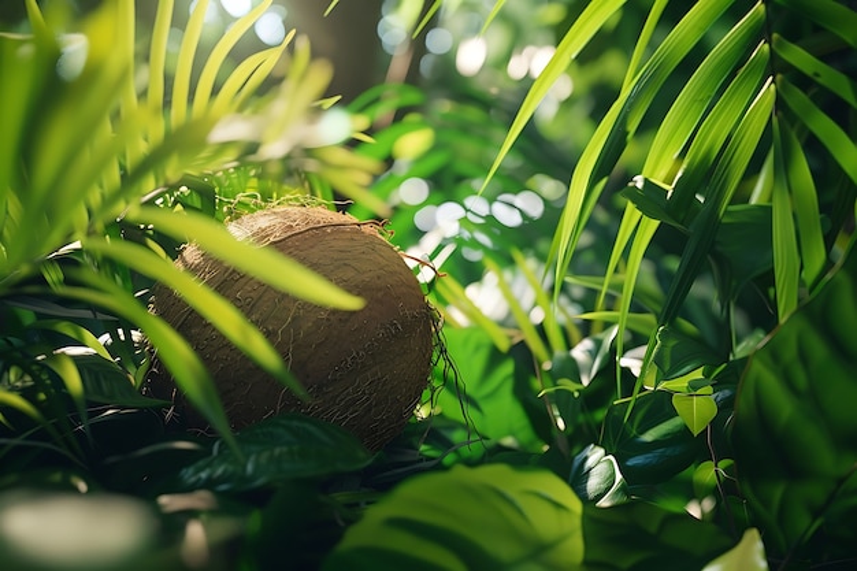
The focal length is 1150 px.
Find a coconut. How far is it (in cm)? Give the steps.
Pixel: (312, 336)
Edge pixels: (154, 289), (430, 355)
Size in the image = √((430 − 154)² + (355 − 289)²) = 284 px
Actual size ≈ 13.3 cm
Distance = focal length × actual size ÷ size in the image = 1150 × 13.3 ÷ 284 = 53.9 cm
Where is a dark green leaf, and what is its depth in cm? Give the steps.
Pixel: (278, 455)
Edge pixels: (180, 474), (359, 441)
Size in the image = √((359 − 180)² + (474 − 441)²) = 182 px
Actual size ≈ 7.0 cm
Distance = focal length × actual size ÷ size in the image = 1150 × 7.0 ÷ 182 = 44.2 cm
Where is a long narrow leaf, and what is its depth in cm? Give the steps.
Pixel: (719, 200)
Edge pixels: (661, 323), (771, 85)
Size in the image = √((771 − 661)² + (323 − 85)²) = 262 px
Actual size ≈ 12.4 cm
Distance = focal length × actual size ÷ size in the image = 1150 × 12.4 ÷ 262 = 54.4 cm
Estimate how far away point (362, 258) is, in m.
0.55
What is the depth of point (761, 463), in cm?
45.6
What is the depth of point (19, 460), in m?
0.47
